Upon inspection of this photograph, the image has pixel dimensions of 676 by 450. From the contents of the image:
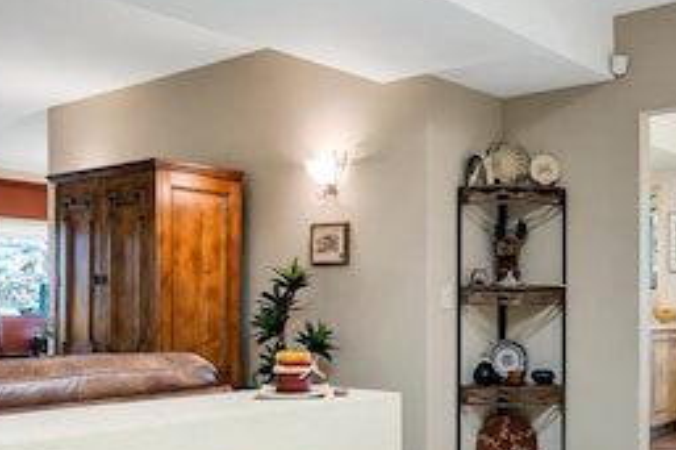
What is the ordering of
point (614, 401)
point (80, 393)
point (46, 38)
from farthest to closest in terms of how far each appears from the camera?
point (46, 38) > point (614, 401) > point (80, 393)

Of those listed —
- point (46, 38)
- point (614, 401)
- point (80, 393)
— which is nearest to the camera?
point (80, 393)

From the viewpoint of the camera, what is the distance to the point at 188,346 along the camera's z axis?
5.24m

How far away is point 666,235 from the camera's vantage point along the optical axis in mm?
7589

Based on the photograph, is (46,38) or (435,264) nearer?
(435,264)

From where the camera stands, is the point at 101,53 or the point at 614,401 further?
the point at 101,53

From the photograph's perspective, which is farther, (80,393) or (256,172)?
(256,172)

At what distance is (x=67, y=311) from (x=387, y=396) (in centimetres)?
385

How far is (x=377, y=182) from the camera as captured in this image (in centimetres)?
485

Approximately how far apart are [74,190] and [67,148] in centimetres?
132

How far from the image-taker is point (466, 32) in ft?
12.5

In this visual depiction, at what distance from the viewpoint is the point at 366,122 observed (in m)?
4.96

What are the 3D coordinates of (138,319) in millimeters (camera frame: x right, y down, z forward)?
(-1175, 591, 5310)

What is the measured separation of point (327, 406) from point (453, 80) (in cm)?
272

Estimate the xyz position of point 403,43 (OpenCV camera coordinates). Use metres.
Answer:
(0.32, -0.81, 3.99)

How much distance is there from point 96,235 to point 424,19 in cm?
294

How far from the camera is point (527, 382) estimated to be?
470cm

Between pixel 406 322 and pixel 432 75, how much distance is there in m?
1.33

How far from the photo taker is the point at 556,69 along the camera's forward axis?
4.41m

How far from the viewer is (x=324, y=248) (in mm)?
5098

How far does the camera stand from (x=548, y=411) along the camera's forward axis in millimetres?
4697

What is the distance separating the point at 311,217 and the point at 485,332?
1.26 metres

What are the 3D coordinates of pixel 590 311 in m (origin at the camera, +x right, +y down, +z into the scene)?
(1.41, 0.48, 4.54)
